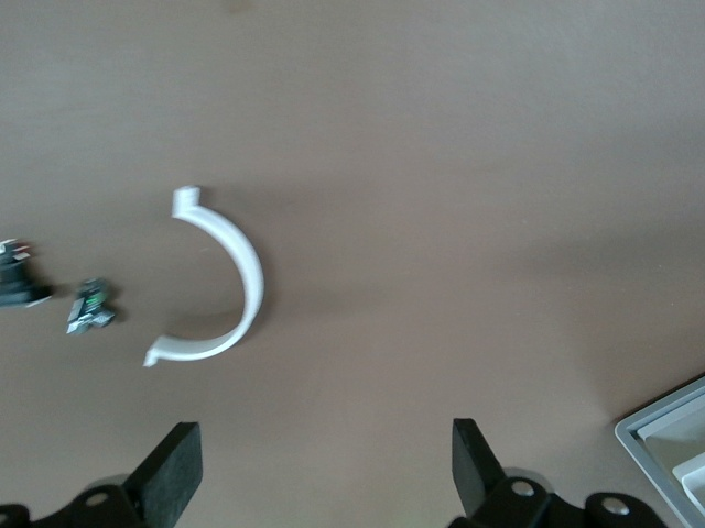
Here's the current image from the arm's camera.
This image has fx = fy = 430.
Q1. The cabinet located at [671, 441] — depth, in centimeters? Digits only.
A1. 43.1

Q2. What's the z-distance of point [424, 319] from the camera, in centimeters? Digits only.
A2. 43.1

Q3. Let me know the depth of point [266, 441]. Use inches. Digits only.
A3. 19.5

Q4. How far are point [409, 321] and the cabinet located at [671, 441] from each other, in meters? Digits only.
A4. 0.294

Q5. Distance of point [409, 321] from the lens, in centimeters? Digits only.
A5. 43.2

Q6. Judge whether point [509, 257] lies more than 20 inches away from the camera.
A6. no

